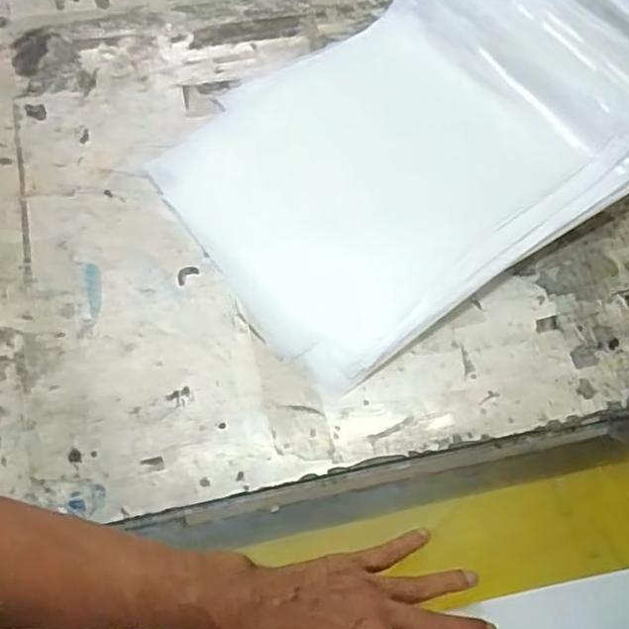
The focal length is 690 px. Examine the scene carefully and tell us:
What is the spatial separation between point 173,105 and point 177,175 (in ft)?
0.317

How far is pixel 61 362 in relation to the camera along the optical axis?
580 mm

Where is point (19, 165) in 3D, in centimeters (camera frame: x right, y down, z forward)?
(-28.3, -14.1, 68.1)

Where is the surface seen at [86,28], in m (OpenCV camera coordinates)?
(-0.247, -0.308, 0.783)

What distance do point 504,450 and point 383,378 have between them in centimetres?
11.5

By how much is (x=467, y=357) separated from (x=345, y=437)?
129 millimetres

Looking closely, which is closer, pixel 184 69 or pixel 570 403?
pixel 570 403

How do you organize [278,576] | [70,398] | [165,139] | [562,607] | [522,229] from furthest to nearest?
[165,139]
[522,229]
[70,398]
[562,607]
[278,576]

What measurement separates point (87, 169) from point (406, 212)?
309 millimetres

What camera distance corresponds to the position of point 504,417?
1.839 ft

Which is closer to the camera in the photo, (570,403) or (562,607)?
(562,607)

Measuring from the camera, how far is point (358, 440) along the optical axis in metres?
0.551

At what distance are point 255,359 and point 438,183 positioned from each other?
23.8 cm

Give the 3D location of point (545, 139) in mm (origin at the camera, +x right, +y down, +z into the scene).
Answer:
(215, -162, 655)

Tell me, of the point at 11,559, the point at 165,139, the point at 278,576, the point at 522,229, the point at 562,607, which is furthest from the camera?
the point at 165,139

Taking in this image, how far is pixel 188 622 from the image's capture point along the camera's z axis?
394 millimetres

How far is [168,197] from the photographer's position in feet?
2.177

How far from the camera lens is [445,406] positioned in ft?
1.860

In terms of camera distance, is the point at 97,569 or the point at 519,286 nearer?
the point at 97,569

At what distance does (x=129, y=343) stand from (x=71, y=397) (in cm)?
6.6

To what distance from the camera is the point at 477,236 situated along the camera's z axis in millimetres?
631

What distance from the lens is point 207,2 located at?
0.809m

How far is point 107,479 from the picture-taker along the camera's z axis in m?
0.530
